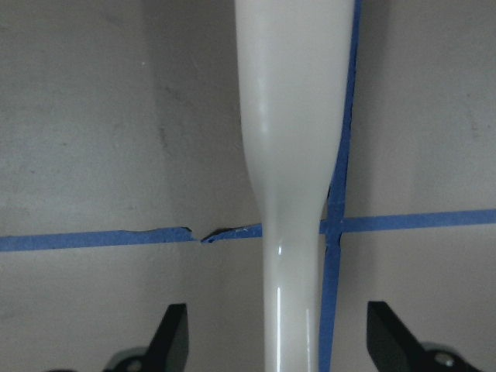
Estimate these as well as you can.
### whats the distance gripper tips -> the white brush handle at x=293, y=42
Approx. 11.5 cm

